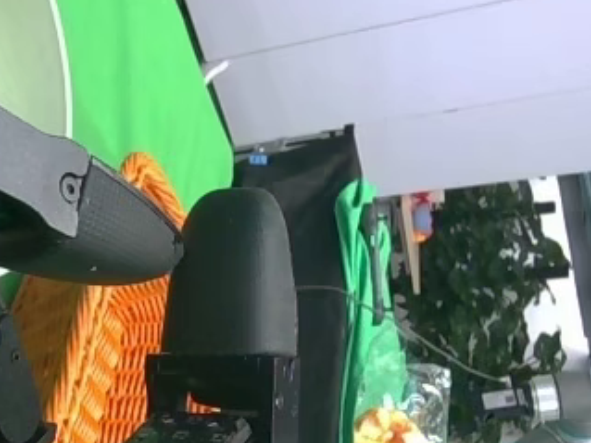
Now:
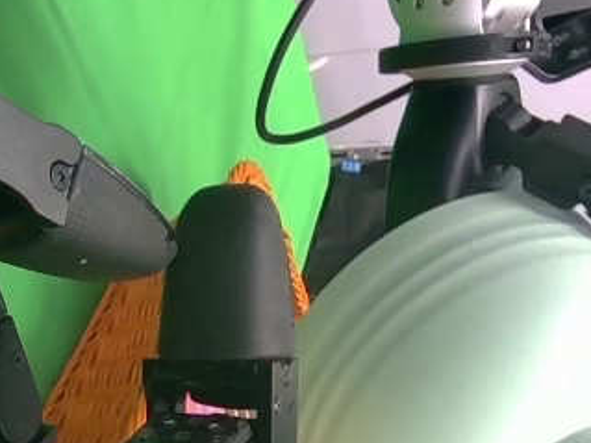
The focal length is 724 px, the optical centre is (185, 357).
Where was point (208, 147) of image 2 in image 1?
[106, 146]
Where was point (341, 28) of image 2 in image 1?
[238, 31]
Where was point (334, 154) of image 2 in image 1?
[238, 151]
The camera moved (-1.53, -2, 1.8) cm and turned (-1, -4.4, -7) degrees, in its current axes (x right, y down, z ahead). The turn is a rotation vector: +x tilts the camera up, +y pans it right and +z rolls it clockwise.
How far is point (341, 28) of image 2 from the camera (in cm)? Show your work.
Same point in image 1: (238, 31)
Lens distortion: small
Corrected for the turn = (238, 31) rotated by (1, 4.4, 7) degrees = (336, 25)
Parallax in x = 336 − 341 = -5 px, too small to triangulate
Depth by eye ≈ 245.0 cm
